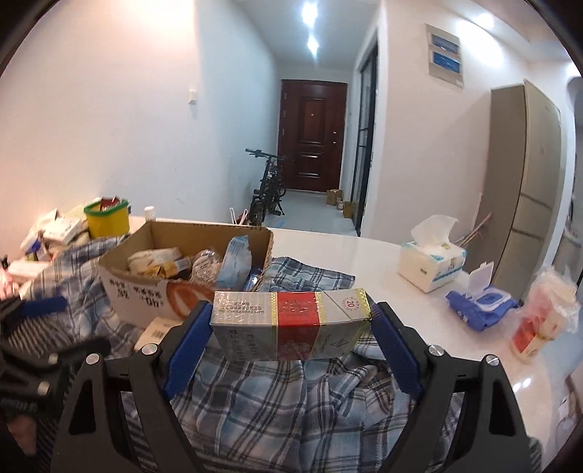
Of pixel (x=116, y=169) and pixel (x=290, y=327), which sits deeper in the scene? I think pixel (x=116, y=169).
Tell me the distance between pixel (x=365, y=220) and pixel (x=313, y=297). Close to 1.83 m.
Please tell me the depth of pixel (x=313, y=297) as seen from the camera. It's 0.12 m away.
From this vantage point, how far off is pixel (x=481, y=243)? Approximately 1.27 m.
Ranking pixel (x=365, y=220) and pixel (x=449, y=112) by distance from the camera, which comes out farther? Probably pixel (x=365, y=220).
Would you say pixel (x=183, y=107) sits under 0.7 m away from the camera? No
